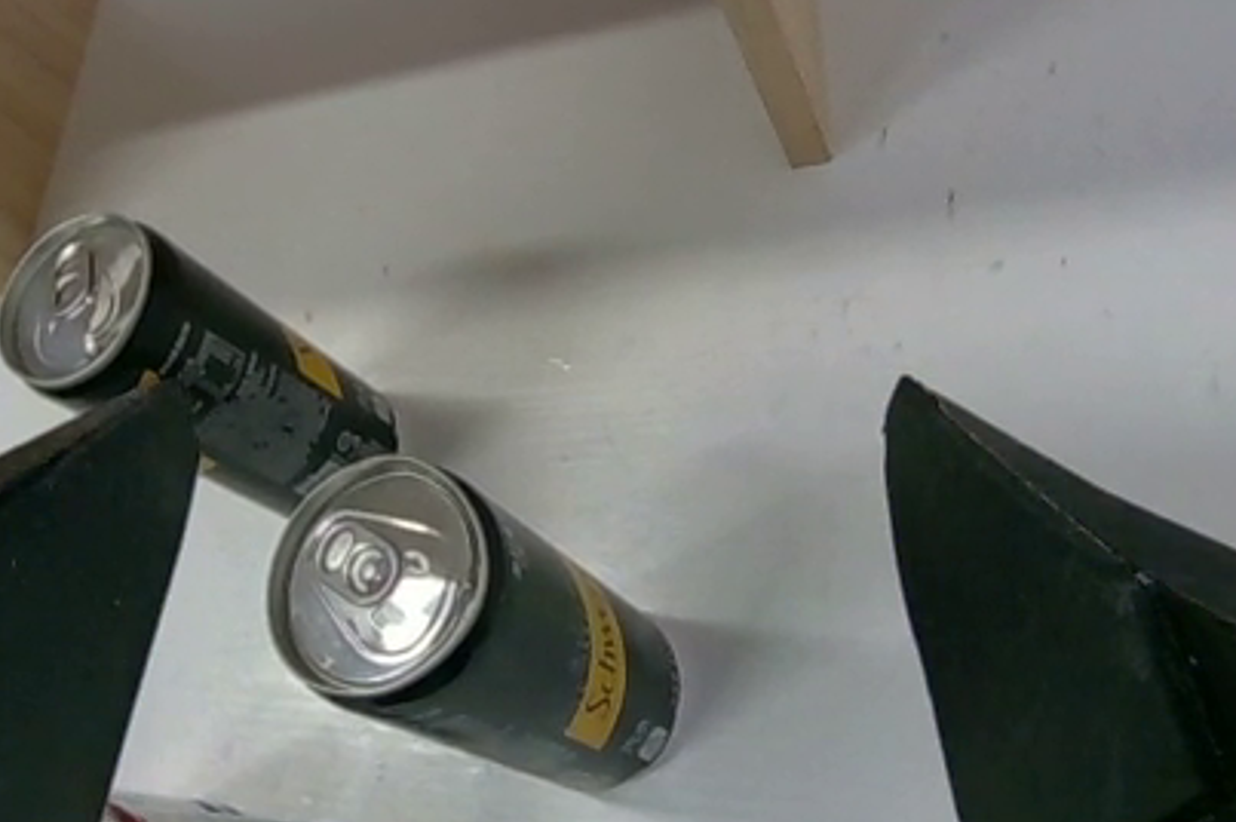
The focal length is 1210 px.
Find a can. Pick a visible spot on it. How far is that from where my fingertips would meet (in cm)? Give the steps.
Where the fingertips would meet: pixel (534, 416), depth: about 14.9 cm
Can: pixel (418, 608), depth: about 25.6 cm
Forward = object depth - fingertip depth = 25.6 - 14.9 = 10.7 cm
Right of the fingertips: about -2.8 cm
Down from the fingertips: about 5.4 cm
Straight-line distance = sqrt(forward^2 + right^2 + down^2) = sqrt(10.7^2 + (-2.8)^2 + 5.4^2) = 12.3 cm
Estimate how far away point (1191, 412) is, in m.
0.354
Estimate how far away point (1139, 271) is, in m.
0.378
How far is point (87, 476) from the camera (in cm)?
11.9
